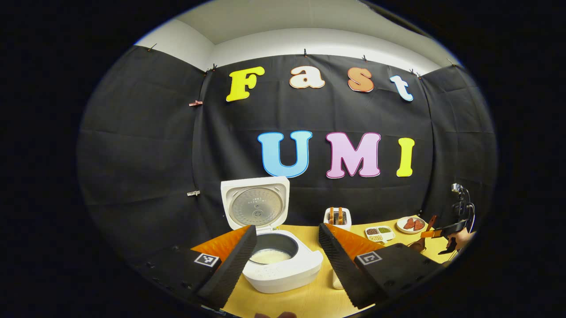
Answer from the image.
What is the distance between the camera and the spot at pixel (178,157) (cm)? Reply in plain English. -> The z-distance from the camera to the spot at pixel (178,157) is 75.2 centimeters.
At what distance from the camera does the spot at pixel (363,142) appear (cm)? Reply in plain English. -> In this image, the depth of the spot at pixel (363,142) is roughly 73.5 centimeters.
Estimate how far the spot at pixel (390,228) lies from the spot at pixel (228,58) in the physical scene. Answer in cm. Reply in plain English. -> The straight-line distance between the spot at pixel (228,58) and the spot at pixel (390,228) is 181.4 centimeters.
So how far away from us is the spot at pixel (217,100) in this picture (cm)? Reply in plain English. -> The spot at pixel (217,100) is at a depth of 87.0 centimeters.
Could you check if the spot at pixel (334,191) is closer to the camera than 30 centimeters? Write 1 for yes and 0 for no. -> 0
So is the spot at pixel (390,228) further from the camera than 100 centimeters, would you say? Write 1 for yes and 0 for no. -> 0
